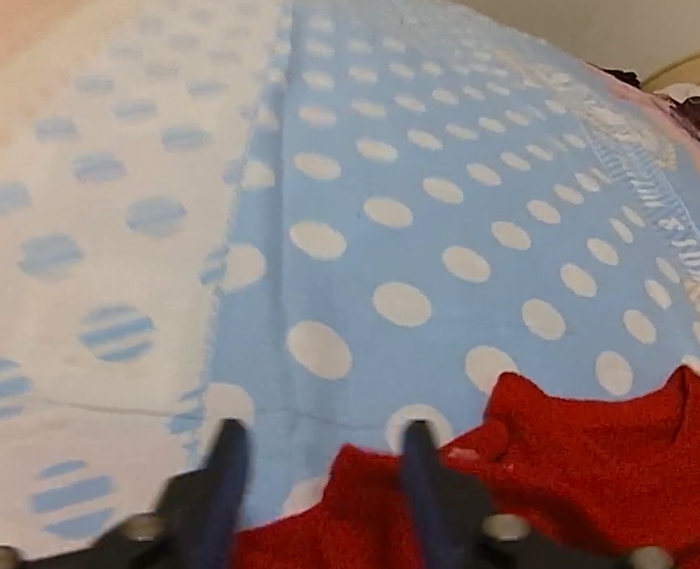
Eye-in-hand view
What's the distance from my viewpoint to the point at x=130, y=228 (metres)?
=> ~0.23 m
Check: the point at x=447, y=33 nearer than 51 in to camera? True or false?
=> true
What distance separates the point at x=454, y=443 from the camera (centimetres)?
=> ~19 cm
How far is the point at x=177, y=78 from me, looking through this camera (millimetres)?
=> ~354 mm
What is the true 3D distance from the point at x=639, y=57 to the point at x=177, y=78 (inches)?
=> ~75 in
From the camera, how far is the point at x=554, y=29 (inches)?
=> ~71 in
